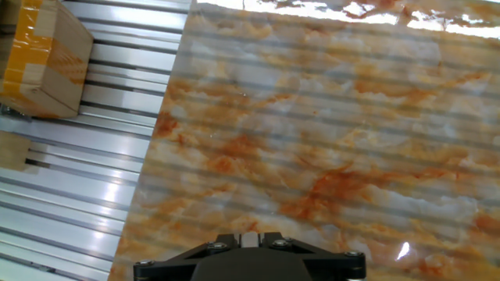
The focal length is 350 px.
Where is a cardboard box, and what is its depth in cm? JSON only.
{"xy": [39, 58], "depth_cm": 52.7}
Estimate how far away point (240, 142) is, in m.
0.574
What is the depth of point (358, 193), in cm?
52.9
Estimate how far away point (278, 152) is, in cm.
56.1
